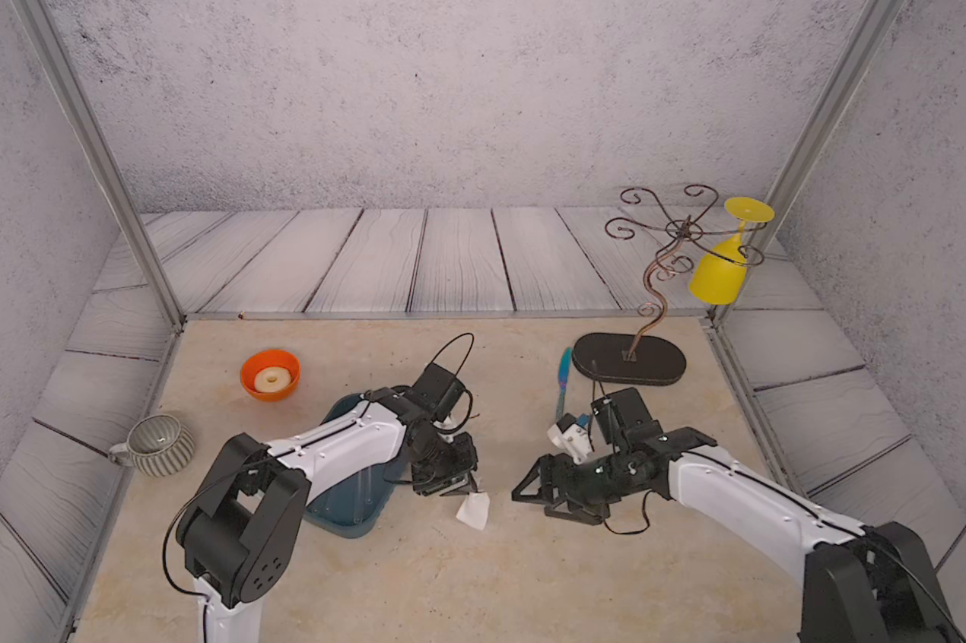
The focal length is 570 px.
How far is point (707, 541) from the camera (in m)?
0.91
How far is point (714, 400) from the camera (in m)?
1.09
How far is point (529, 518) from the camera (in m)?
0.94
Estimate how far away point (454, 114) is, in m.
0.95
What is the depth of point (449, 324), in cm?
123.1
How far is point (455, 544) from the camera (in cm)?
90.8
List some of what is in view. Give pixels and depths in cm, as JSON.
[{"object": "cream ring donut", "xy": [268, 379], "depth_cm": 107.6}, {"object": "yellow plastic goblet", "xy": [719, 277], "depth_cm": 98.8}, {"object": "grey striped ceramic mug", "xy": [146, 448], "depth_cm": 100.8}, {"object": "black metal scroll stand", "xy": [643, 359], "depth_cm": 112.9}]
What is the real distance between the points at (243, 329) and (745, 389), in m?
1.05
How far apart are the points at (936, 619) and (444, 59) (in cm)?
86.7
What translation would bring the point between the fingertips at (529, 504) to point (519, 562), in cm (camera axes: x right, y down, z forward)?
-0.5, 10.2, 4.5
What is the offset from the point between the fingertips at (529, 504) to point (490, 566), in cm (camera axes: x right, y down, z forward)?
-5.1, 10.6, 3.9
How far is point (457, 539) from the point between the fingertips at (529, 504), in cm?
14.0
